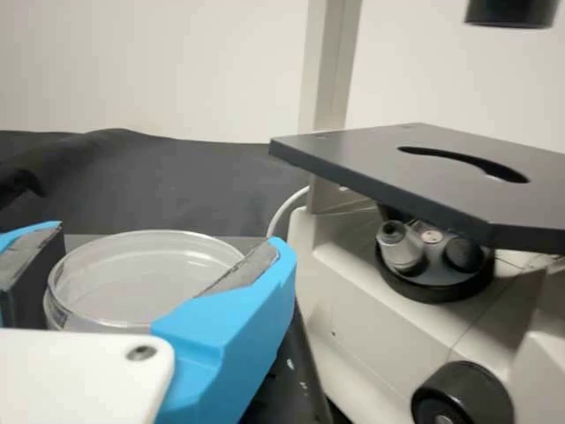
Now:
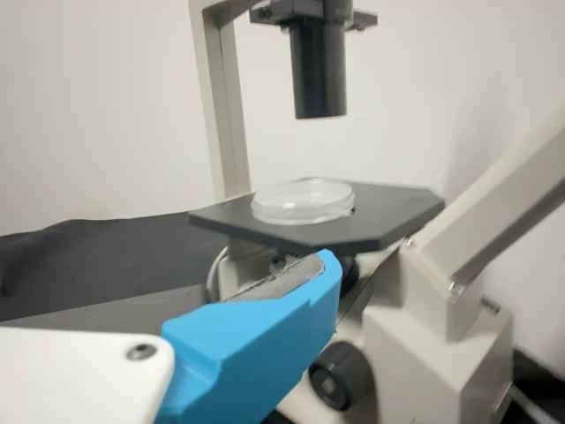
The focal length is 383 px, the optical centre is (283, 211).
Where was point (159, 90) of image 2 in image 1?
out of view
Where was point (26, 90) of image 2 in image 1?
out of view
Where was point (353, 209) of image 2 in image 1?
[522, 177]
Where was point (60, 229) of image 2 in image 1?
[107, 136]
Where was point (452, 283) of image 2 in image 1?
out of view
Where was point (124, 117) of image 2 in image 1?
[189, 24]
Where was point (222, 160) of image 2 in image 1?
[320, 77]
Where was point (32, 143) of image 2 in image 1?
[90, 37]
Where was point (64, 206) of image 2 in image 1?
[114, 113]
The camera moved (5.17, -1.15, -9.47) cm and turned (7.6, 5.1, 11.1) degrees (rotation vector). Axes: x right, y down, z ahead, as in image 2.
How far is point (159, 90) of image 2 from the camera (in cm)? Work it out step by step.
Match in image 1: out of view, so can't triangulate
Depth ≈ 108.9 cm
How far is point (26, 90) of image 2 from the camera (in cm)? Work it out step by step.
Match in image 1: out of view, so can't triangulate
Depth ≈ 104.0 cm
